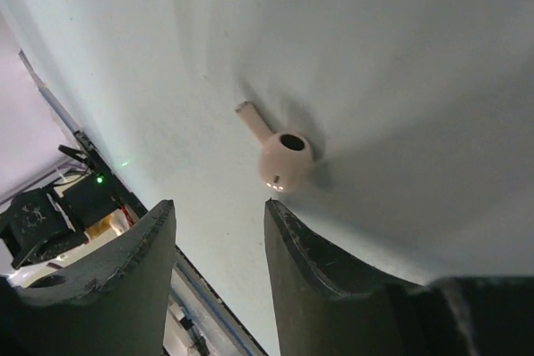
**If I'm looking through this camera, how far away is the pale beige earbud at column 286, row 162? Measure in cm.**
11.0 centimetres

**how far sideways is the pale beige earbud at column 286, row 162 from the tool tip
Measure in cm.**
1.9 centimetres right

